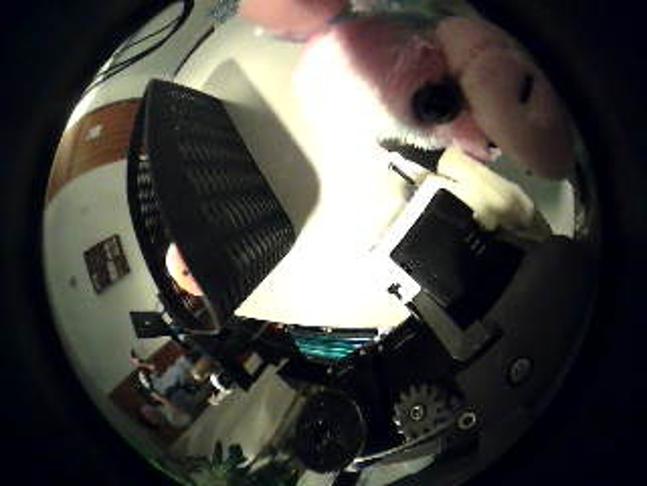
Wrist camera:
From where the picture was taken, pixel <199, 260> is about 7.9 cm away.
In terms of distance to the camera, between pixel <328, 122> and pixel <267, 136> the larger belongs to pixel <267, 136>.
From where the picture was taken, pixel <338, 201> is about 16.8 cm away.
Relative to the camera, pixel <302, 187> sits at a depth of 17.8 cm.
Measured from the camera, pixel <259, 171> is 18.7 cm away.
